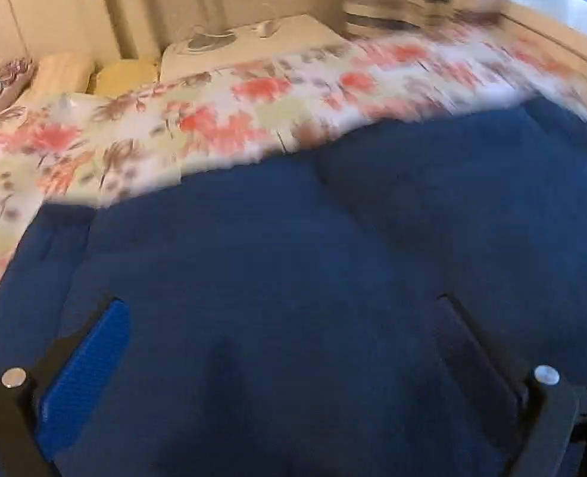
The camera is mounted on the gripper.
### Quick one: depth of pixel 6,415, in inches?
About 2.0 in.

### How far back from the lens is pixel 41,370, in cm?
About 6.8 cm.

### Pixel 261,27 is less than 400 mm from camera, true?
No.

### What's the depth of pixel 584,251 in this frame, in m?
About 0.180 m.

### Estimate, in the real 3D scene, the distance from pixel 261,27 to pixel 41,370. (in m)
About 1.104 m.

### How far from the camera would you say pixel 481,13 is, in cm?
About 54.0 cm.

